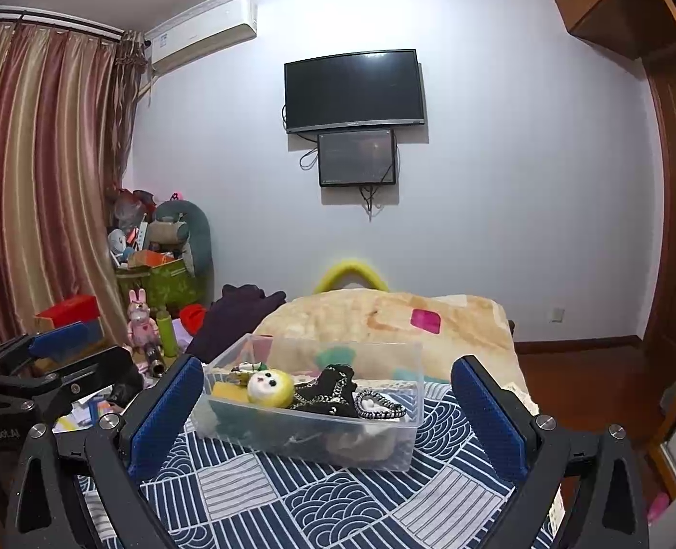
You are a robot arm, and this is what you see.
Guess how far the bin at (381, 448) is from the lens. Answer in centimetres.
Roughly 23.8 centimetres from the viewpoint.
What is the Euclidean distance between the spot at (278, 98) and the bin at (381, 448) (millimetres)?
roughly 1748 millimetres
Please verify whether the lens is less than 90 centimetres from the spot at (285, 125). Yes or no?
no
